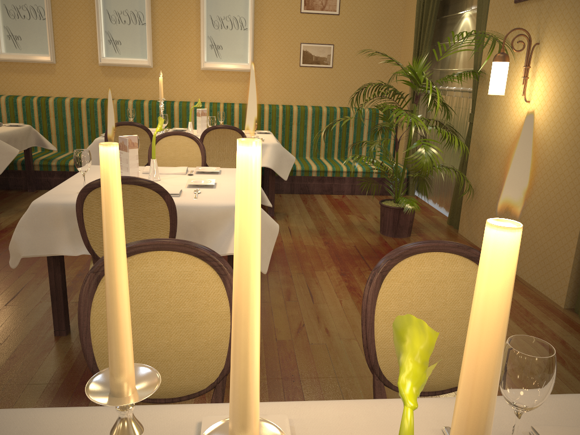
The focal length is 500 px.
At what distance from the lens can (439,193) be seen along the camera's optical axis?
5.75 m

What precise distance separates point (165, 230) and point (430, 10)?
15.4ft

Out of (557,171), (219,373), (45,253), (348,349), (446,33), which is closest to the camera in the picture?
(219,373)

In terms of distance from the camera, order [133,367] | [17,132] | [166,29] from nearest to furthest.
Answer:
[133,367] → [17,132] → [166,29]

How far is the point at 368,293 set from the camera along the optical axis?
1405 millimetres

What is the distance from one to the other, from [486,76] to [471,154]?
0.70m

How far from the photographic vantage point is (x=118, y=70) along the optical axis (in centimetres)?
636

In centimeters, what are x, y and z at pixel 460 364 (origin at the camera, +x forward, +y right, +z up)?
(146, 50, -43)

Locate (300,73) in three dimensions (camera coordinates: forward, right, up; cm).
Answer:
(659, 14, 188)

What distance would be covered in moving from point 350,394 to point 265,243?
86 cm

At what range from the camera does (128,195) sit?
7.21ft

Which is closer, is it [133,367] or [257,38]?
[133,367]

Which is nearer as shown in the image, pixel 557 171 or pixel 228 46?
pixel 557 171

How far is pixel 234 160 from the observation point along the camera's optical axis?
4644 mm

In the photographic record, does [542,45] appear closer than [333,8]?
Yes

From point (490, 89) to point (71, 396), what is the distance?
10.8 feet

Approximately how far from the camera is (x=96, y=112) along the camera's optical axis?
6.30 meters

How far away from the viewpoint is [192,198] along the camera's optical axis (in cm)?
264

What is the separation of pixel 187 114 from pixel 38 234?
4194 mm

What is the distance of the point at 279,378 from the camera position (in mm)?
2407

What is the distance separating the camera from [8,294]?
3.17m

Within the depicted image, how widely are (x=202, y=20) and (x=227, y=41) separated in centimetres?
41

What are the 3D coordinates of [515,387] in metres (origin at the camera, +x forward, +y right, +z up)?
(0.81, 0.36, -0.28)
